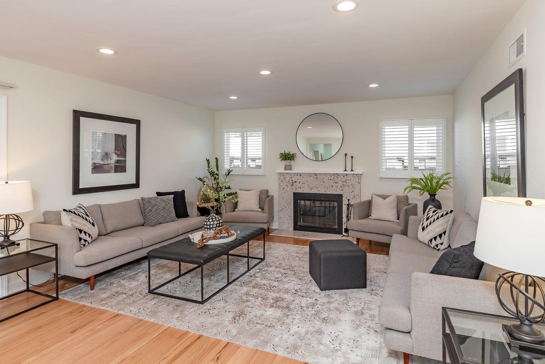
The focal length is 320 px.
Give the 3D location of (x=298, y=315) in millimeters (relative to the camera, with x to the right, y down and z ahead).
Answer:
(238, 1218, 2900)

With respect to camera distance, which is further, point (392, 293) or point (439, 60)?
point (439, 60)

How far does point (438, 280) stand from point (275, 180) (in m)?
4.93

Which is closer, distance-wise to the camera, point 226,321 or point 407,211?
point 226,321

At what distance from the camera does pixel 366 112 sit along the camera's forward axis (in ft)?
19.5

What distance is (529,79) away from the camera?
2213 millimetres

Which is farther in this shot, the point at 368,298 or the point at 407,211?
the point at 407,211

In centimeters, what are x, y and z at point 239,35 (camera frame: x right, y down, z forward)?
(-30, -129, 282)

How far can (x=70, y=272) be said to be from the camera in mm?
3330

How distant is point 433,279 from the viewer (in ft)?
6.35

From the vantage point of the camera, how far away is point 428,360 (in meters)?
2.23

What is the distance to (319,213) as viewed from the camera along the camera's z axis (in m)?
6.38

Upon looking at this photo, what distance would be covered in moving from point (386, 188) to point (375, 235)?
1282 millimetres

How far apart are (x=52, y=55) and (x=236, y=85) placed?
87.1 inches

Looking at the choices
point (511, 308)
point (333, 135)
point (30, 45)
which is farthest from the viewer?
point (333, 135)

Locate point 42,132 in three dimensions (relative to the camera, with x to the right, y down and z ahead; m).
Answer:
(-2.71, -0.58, 3.75)

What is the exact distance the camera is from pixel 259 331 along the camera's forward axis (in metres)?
2.63

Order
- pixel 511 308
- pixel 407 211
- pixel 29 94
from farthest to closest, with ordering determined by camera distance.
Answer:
1. pixel 407 211
2. pixel 29 94
3. pixel 511 308

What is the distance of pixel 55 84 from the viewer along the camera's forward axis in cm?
388

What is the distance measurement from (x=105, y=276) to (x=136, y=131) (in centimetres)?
226

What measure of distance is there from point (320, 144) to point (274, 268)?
298 cm

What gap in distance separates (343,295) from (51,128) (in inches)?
154

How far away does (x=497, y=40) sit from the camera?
9.66 ft
